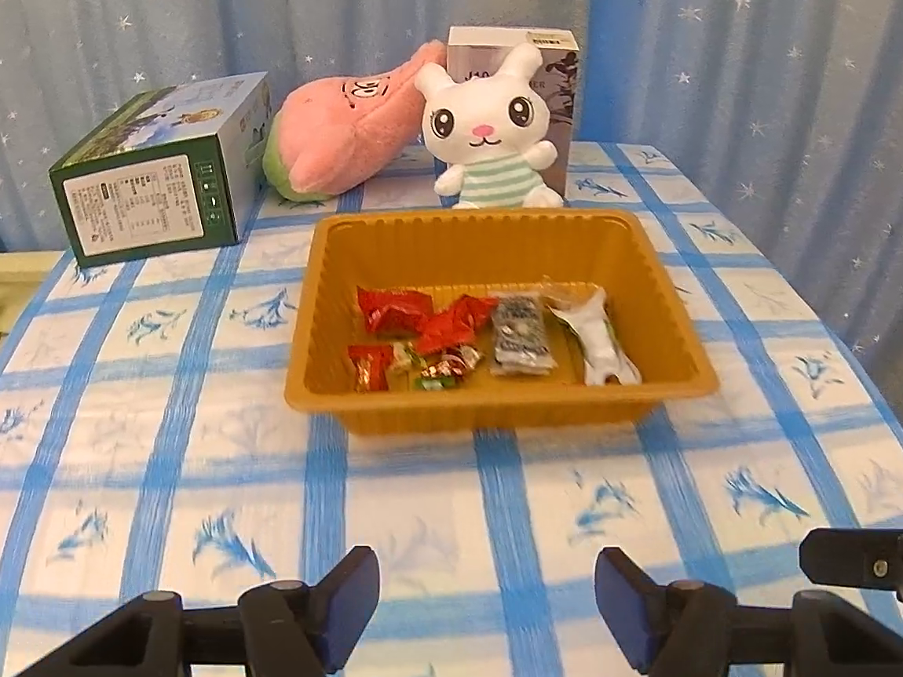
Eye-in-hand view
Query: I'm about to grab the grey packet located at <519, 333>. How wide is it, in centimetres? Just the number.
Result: 4.0
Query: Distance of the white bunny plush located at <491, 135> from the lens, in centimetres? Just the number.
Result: 50.3
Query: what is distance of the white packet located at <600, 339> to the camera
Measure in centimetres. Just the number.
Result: 43.7
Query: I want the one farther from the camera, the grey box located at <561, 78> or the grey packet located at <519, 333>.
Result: grey box
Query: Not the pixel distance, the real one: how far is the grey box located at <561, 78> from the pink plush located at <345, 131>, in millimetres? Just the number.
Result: 233
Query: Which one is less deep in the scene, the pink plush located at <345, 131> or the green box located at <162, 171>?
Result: green box
